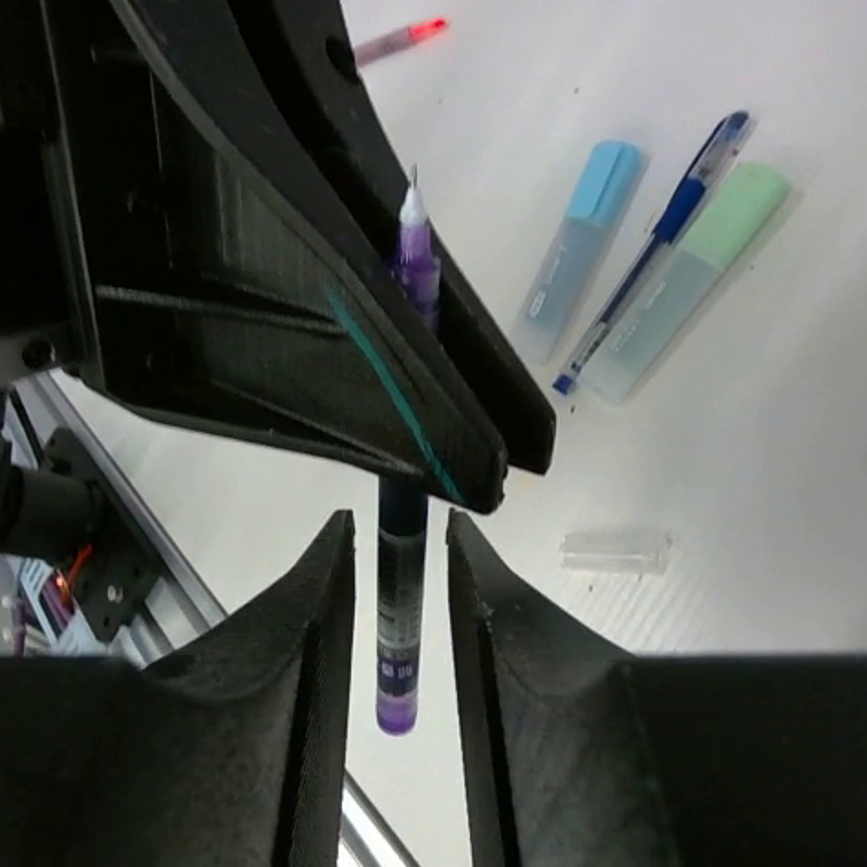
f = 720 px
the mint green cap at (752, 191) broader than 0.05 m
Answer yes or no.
no
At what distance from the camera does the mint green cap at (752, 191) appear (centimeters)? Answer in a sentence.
The z-distance from the camera to the mint green cap at (752, 191) is 31 cm.
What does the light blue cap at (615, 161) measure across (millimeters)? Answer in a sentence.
The physical width of the light blue cap at (615, 161) comes out to 25 mm.
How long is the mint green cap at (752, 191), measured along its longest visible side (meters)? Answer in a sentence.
The longest measurement of the mint green cap at (752, 191) is around 0.05 m.
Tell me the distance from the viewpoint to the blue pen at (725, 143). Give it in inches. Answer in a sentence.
Looking through the camera, the blue pen at (725, 143) is about 13 in away.
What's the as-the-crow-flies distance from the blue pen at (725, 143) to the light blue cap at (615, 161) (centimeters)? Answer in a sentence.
The blue pen at (725, 143) and the light blue cap at (615, 161) sit about 5 cm from each other.
